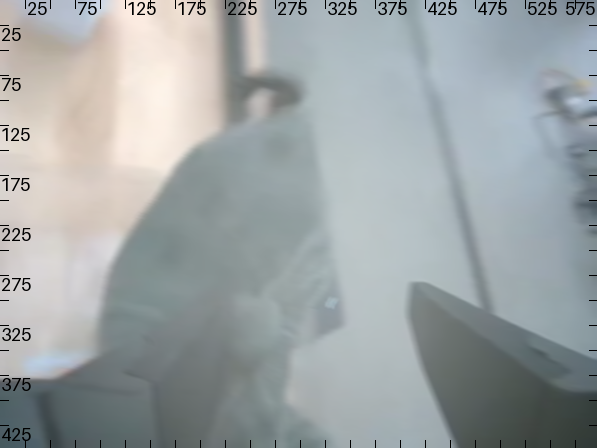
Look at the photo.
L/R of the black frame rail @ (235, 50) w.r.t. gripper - left
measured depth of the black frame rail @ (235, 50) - 40 cm
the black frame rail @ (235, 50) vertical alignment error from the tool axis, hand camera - up: 8 cm
